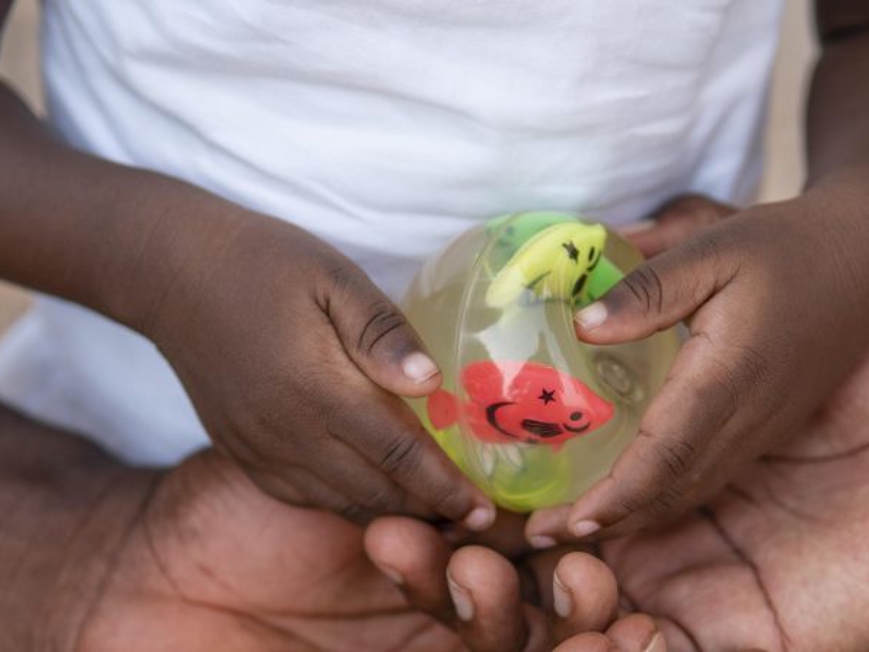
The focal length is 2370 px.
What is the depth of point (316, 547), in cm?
57.2
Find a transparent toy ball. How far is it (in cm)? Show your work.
Position in the image: (530, 357)
Opposite edges: (516, 216), (550, 505)
Span in the image = sqrt((550 - 516)^2 + (505 - 216)^2) = 291 px
True span: about 6.5 cm
Distance from the camera = focal length * true span / span in the image = 2370 * 6.5 / 291 = 52.9 cm
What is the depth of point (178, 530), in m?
0.571
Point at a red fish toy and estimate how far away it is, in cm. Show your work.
Position in the image: (520, 405)
Opposite edges: (430, 399), (613, 411)
Span in the image = sqrt((613 - 430)^2 + (411 - 399)^2) = 183 px
True span: about 4.1 cm
Distance from the camera = focal length * true span / span in the image = 2370 * 4.1 / 183 = 53.1 cm
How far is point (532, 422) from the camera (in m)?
0.521
